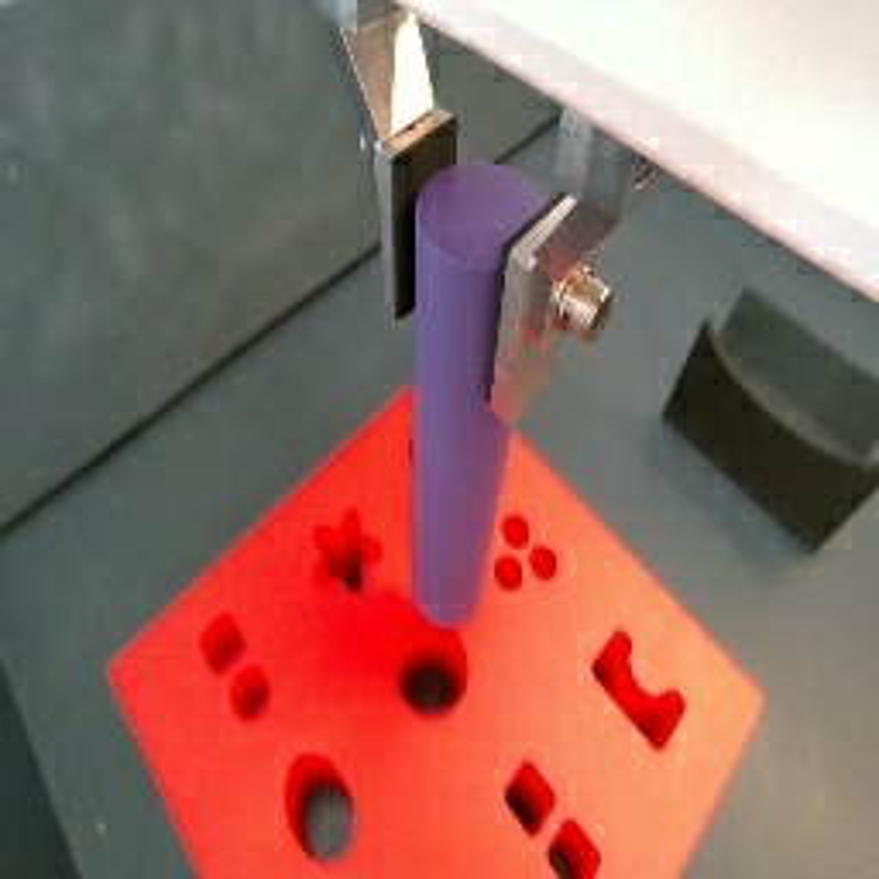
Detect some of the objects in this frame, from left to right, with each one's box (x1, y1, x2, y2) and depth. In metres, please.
red board with holes: [110, 395, 762, 879]; 0.252 m
black curved block: [663, 292, 879, 546]; 0.400 m

